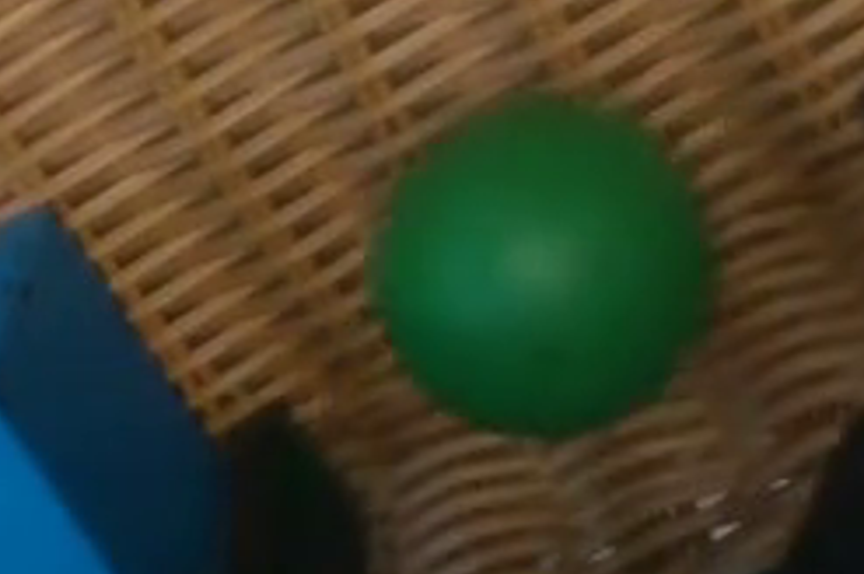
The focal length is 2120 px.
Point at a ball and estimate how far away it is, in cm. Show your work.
Position in the image: (540, 264)
Endpoints: (402, 365), (687, 175)
Size in pixels = √((687 − 402)² + (365 − 175)²) = 343 px
True size ≈ 4.4 cm
Depth = focal length × true size ÷ size in pixels = 2120 × 4.4 ÷ 343 = 27.2 cm
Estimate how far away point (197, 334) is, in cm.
31.0
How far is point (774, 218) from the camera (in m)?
0.292
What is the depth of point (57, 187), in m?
0.299
